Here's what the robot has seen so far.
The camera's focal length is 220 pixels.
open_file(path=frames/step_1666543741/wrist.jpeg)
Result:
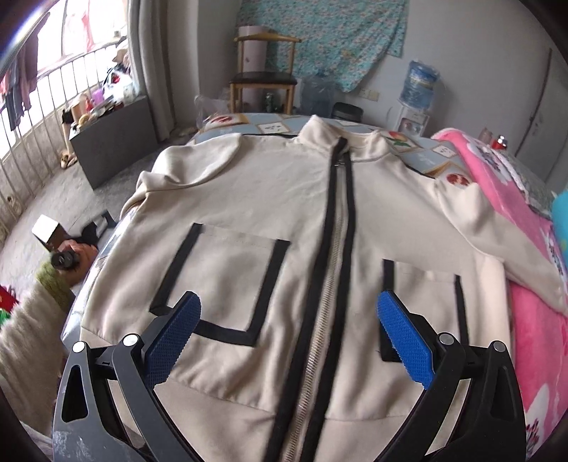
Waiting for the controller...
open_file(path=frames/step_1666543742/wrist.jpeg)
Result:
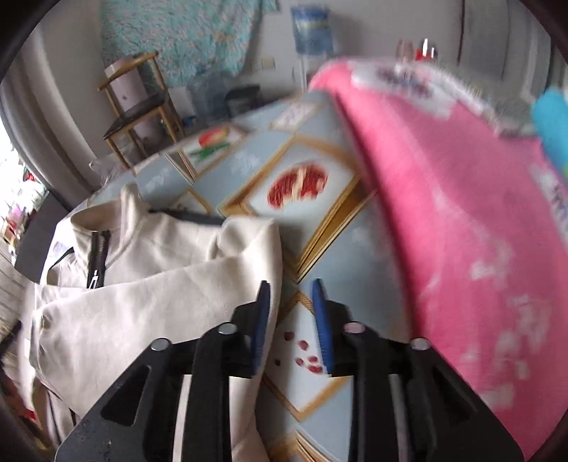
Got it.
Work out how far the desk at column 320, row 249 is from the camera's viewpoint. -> approximately 17.5 centimetres
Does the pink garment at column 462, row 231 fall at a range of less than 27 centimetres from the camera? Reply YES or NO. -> YES
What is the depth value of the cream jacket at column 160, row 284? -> approximately 16.5 centimetres
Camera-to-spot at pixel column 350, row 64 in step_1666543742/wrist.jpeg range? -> approximately 36.4 centimetres
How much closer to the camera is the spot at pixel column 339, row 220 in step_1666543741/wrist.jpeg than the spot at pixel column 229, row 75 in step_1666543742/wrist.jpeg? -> 99.0 centimetres
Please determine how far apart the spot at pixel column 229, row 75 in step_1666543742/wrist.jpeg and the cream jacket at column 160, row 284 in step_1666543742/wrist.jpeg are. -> approximately 164.4 centimetres
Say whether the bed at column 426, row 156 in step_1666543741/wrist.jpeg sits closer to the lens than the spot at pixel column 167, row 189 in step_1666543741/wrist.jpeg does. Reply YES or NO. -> NO
